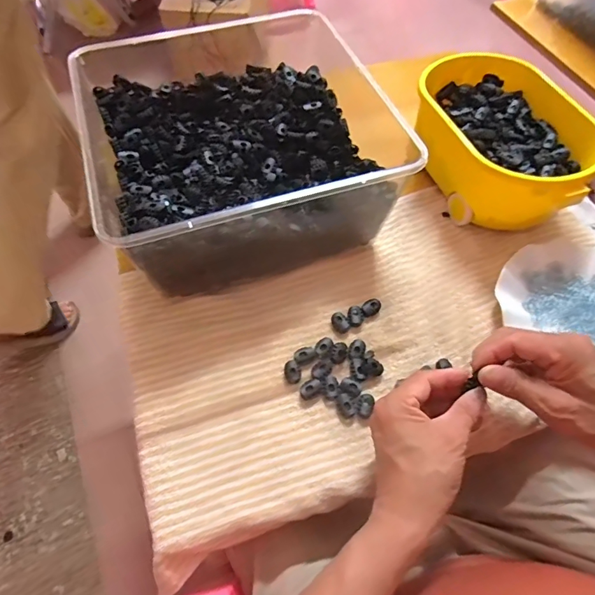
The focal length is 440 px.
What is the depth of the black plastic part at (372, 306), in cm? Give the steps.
Endpoints: (361, 307), (381, 307)
True span ≈ 2.2 cm
Span in the image = 381 − 361 = 20 px
Distance = focal length × true span / span in the image = 440 × 2.2 / 20 = 48.4 cm
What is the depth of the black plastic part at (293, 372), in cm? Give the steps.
Endpoints: (292, 359), (292, 384)
True span ≈ 2.5 cm
Span in the image = 384 − 359 = 25 px
Distance = focal length × true span / span in the image = 440 × 2.5 / 25 = 44.0 cm
